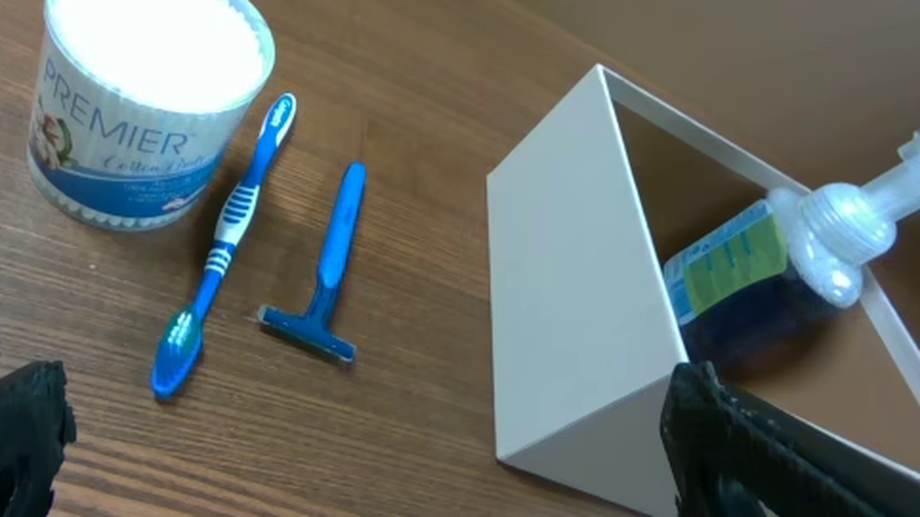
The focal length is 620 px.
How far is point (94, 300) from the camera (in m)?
0.229
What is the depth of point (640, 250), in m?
0.238
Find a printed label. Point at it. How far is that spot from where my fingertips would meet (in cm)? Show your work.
Where the fingertips would meet: at (363, 394), depth ~ 9.5 cm
Printed label: at (128, 155), depth ~ 21.7 cm
Forward = object depth - fingertip depth = 21.7 - 9.5 = 12.2 cm
Right of the fingertips ~ -8.4 cm
Down from the fingertips ~ -4.1 cm
Distance = sqrt(forward**2 + right**2 + down**2) = sqrt(12.2**2 + (-8.4)**2 + (-4.1)**2) = 15.4 cm
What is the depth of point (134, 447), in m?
0.204
